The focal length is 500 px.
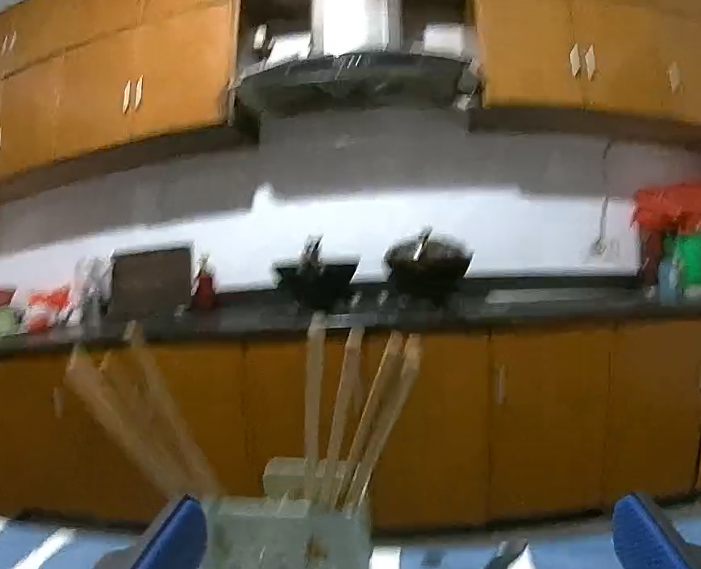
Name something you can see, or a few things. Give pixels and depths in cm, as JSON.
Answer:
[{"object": "dark utensil", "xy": [507, 554], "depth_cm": 42.7}]

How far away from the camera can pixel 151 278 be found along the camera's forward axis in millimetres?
2079

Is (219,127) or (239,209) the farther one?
(239,209)

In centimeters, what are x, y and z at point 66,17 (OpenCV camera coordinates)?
(-133.3, -128.1, 177.3)

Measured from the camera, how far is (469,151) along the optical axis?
6.571 ft

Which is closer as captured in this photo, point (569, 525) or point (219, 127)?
point (569, 525)

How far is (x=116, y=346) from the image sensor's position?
1555 mm

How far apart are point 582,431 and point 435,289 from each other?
0.69 meters

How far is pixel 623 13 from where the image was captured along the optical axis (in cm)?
155.8

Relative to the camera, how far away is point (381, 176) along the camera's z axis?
2.04 meters

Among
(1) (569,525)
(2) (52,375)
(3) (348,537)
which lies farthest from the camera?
(2) (52,375)

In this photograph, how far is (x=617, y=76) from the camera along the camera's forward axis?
5.168 feet

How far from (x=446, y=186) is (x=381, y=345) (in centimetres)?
85.2

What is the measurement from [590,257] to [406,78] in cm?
107.0

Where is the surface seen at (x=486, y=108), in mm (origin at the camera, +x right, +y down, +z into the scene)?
(475, -658, 1688)

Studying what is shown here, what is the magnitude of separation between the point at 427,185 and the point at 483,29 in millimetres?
694

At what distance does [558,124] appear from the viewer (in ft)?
5.97

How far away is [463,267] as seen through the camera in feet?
5.53
